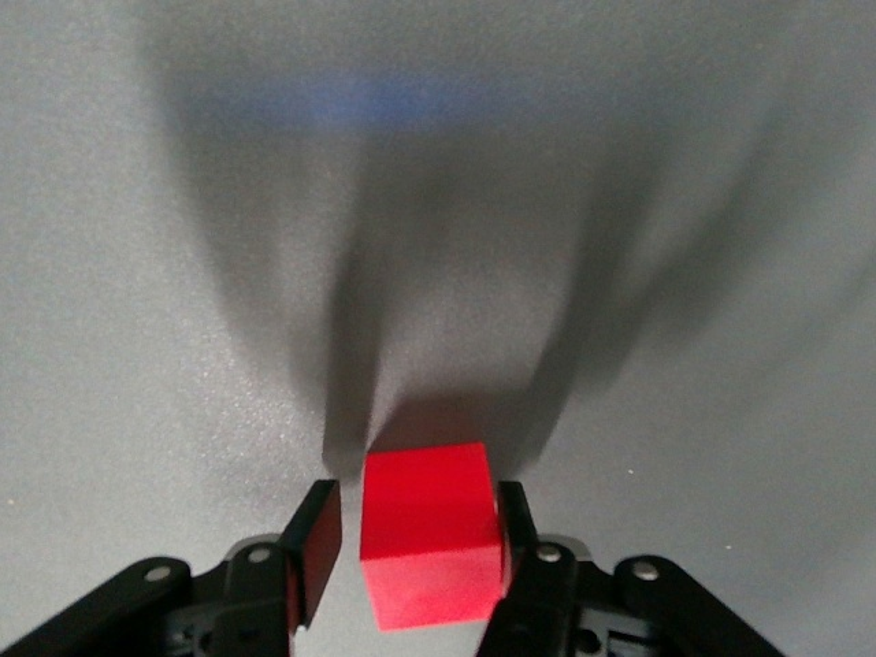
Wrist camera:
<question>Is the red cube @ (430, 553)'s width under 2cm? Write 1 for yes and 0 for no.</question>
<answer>0</answer>
